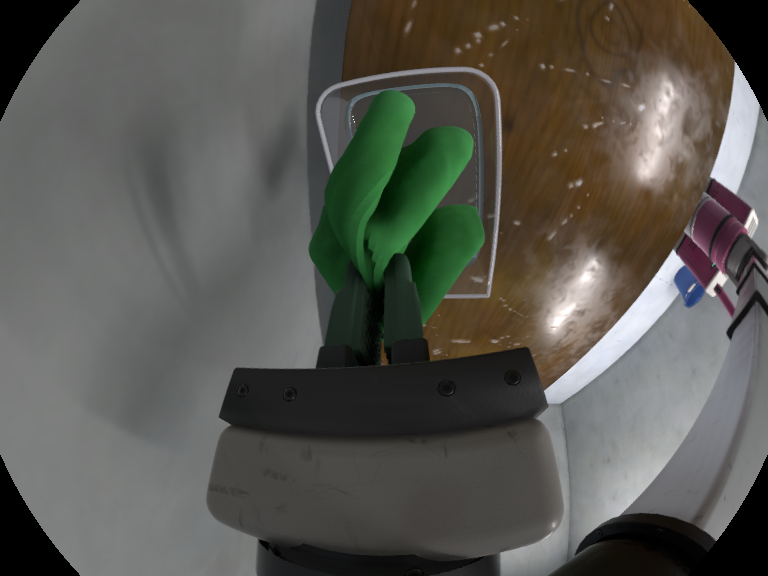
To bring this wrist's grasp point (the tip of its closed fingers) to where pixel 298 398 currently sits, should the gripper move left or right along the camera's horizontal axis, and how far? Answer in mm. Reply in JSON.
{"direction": "left", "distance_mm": 23}

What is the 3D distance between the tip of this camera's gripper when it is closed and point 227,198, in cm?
15.2

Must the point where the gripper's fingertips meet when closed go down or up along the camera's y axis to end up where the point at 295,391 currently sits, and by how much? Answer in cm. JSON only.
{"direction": "down", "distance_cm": 3.1}

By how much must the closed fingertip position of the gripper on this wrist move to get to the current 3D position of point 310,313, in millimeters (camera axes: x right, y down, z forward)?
(-139, 50, 331)

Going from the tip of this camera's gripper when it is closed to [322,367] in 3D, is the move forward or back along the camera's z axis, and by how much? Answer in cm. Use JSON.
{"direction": "back", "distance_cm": 5.6}

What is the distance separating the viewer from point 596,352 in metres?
1.862

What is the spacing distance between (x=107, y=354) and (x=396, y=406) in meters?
0.159

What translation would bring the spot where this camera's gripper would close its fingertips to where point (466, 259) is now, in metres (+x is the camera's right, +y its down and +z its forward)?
(0.065, -0.021, 0.059)

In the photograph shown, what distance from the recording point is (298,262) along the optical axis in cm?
35.8

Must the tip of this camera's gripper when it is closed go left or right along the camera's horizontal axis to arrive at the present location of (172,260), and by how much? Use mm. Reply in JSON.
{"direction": "left", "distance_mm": 141}

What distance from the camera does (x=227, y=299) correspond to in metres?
0.201

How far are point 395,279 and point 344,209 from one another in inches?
1.41

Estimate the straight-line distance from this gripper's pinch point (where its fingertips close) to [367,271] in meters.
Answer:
0.030

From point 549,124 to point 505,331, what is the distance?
0.316 metres

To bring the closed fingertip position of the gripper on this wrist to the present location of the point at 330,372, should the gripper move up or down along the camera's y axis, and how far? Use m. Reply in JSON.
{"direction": "down", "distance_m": 0.026}

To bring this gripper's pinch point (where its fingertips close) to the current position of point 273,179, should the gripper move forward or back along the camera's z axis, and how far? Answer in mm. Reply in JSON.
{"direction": "forward", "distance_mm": 102}

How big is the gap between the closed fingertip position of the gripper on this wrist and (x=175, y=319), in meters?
0.151

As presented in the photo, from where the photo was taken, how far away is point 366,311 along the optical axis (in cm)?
9.6

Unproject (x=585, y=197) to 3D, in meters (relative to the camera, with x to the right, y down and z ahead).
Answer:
(0.232, -0.104, 0.212)

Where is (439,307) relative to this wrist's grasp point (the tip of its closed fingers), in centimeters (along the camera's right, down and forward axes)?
(8.3, 3.1, 23.9)
